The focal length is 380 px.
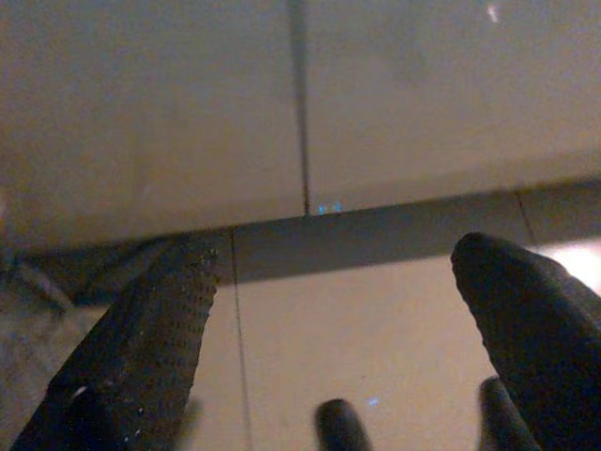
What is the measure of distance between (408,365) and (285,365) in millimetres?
211

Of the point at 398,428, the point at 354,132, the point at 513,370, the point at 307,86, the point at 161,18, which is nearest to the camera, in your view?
the point at 513,370

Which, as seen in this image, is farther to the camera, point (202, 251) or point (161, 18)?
point (161, 18)

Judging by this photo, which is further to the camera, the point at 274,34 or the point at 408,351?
the point at 408,351

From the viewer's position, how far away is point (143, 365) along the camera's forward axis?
64 mm

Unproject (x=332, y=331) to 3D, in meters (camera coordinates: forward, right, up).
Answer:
(0.671, 0.052, -0.187)

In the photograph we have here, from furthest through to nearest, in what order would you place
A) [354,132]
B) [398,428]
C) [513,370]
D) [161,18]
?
[398,428], [354,132], [161,18], [513,370]

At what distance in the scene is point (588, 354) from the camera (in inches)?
2.43

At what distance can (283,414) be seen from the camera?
2.063 ft

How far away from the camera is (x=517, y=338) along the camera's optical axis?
0.246 ft

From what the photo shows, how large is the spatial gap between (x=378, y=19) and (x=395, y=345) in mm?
529

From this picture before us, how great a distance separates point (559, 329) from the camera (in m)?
0.064

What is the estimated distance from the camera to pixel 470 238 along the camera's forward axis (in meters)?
0.097

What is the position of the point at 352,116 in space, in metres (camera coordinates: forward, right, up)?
(0.408, 0.053, 0.118)

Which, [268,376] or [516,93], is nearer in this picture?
[516,93]

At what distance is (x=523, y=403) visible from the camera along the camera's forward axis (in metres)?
0.072

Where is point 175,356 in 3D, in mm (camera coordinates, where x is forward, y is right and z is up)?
(75, -26, -26)

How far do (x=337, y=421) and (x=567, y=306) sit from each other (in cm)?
63.6

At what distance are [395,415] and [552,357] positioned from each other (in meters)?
0.634

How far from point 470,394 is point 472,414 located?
31 mm

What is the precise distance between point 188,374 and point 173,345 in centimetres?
1.1

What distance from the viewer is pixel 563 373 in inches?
2.45

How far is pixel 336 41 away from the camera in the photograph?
0.305 metres
